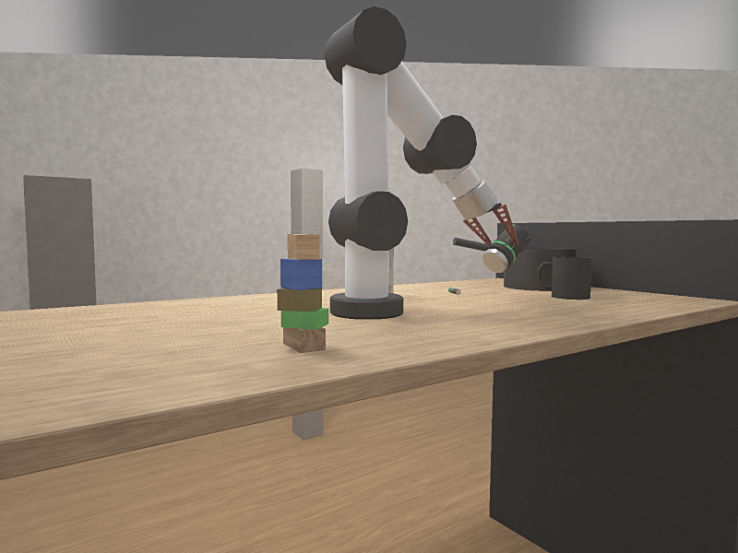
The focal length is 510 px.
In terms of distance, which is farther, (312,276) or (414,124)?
(414,124)

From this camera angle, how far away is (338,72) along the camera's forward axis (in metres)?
0.95

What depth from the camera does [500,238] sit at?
44.54 inches

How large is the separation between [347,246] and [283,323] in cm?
30.7

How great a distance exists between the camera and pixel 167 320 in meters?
0.89

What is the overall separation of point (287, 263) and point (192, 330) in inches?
9.35

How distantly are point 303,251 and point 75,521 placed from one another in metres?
1.78

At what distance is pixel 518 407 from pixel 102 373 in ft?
4.84

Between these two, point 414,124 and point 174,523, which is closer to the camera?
point 414,124

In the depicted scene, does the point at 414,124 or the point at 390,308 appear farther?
the point at 414,124

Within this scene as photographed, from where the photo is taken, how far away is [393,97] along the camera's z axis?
96.0 cm

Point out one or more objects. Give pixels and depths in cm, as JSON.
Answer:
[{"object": "mug", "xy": [568, 277], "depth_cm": 120.9}, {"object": "block", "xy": [304, 339], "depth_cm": 65.7}, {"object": "cube", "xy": [303, 246], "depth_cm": 66.1}, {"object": "jar", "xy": [505, 250], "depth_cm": 110.4}]

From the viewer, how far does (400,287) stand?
1.47m

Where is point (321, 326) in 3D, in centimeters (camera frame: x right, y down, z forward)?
(-6.4, 6.7, 67.8)

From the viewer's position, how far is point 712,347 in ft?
4.08

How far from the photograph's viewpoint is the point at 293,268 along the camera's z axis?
0.66m

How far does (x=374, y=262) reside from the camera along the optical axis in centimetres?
93.3

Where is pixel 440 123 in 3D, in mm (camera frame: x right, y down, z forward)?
(144, -307, 1016)
